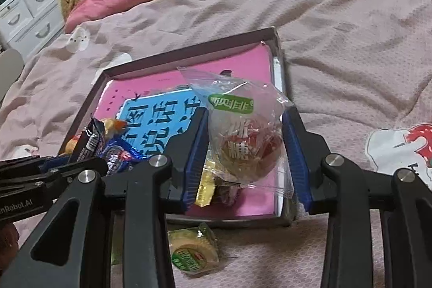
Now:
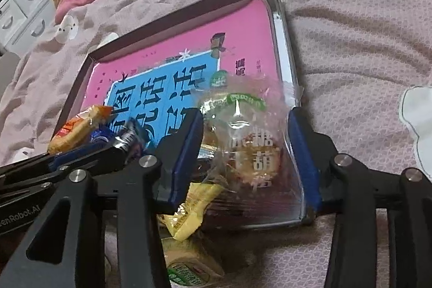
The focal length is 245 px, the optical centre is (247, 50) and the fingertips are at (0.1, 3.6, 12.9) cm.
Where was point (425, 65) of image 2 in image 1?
[393, 112]
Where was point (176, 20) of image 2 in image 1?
[188, 54]
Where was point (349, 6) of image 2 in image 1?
[336, 61]
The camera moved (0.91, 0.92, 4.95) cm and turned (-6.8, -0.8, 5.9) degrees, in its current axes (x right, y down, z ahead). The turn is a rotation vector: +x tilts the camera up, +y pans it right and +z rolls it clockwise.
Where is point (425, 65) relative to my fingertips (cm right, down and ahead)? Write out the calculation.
Match in image 1: (393, 112)
Lens distortion: too large to triangulate
Depth by eye ≈ 15.0 cm
Right of the camera ≈ 13.5 cm
Down from the camera ≈ 1.1 cm
From the fingertips = (right, down, depth) - fingertips = (13.5, 1.1, 15.0) - (0.1, 3.6, 12.9) = (13.4, -2.5, 2.1) cm
Between the fingers? no
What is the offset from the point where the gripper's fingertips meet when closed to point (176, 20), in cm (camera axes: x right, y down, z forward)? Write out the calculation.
Match in image 1: (188, 54)
Lens distortion: too large to triangulate
Depth by eye ≈ 28.9 cm
Right of the camera ≈ -8.7 cm
Down from the camera ≈ -3.7 cm
From the fingertips = (right, down, depth) - fingertips = (-8.7, -3.7, 28.9) - (0.1, 3.6, 12.9) = (-8.8, -7.3, 16.0) cm
Between the fingers? no
